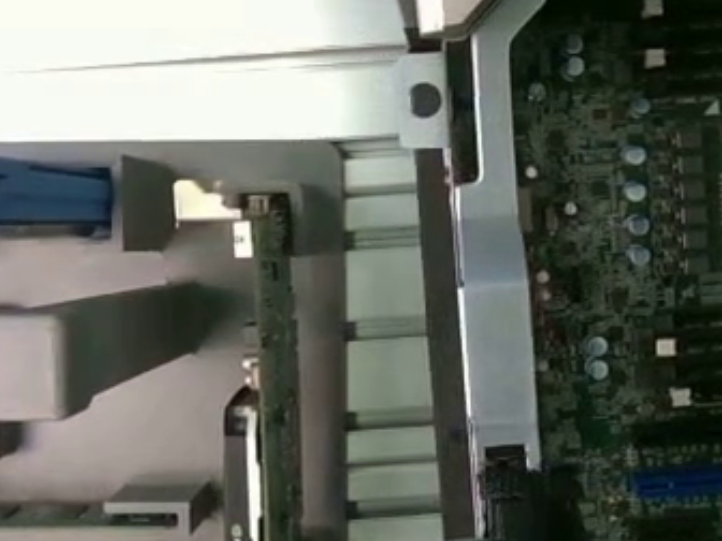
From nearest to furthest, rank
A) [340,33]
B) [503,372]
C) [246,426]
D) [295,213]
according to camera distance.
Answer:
[503,372] < [246,426] < [295,213] < [340,33]

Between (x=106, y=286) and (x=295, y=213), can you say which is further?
(x=106, y=286)

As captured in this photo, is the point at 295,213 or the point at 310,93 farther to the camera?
the point at 310,93

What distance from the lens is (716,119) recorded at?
331mm

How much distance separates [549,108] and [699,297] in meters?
0.101

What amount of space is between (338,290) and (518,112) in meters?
0.109

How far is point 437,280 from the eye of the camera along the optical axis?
35.3cm

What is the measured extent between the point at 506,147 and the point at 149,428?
236mm

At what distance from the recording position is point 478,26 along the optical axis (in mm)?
211

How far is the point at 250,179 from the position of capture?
0.374m

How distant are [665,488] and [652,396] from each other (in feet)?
0.126

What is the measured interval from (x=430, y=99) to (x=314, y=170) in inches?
6.24

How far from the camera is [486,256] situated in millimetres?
206

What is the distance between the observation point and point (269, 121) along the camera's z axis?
376 mm

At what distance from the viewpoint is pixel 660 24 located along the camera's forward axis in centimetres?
32.1

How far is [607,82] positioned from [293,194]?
0.442 feet

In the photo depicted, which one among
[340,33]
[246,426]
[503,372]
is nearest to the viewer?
[503,372]

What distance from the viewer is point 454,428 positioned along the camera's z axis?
0.356m

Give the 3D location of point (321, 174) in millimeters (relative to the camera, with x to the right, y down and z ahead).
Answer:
(-16, -41, 370)

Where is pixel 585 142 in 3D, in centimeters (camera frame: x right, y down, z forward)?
(9.2, -5.3, 33.9)

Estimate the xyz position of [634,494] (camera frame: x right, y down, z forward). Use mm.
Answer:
(114, 94, 343)

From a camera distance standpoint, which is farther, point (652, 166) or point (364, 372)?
point (364, 372)

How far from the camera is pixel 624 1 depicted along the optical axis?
1.076 ft
